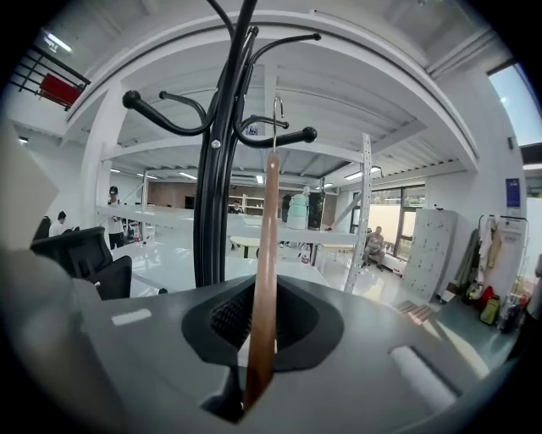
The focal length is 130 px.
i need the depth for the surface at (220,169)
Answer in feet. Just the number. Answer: 0.5
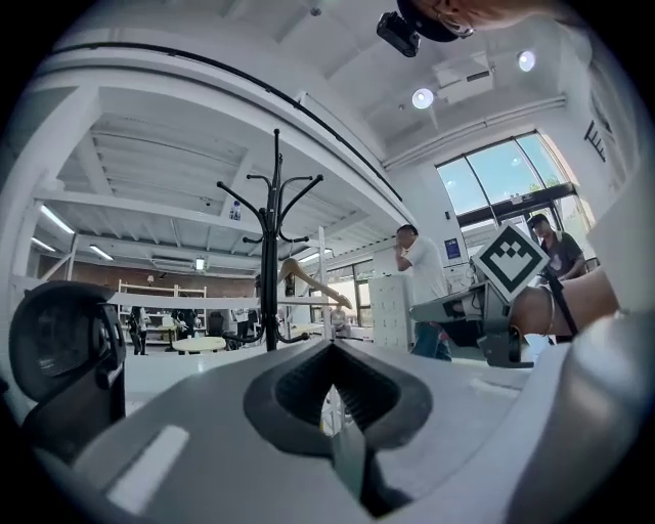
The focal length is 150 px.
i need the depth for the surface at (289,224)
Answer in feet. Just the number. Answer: 9.4
